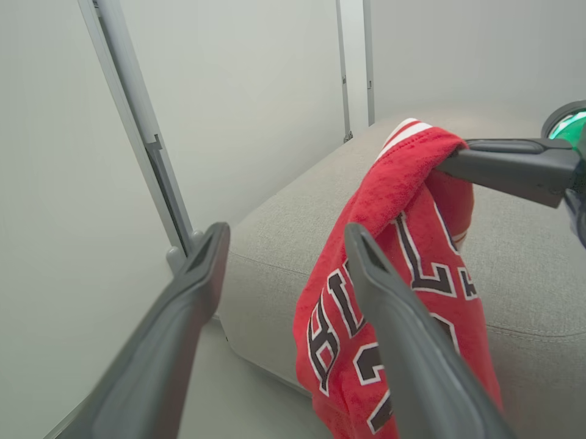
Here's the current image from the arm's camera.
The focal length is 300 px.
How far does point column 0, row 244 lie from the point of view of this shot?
About 45.3 cm.

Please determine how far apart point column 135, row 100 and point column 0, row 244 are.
The distance is about 35.2 cm.

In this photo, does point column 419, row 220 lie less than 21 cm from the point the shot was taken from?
Yes.

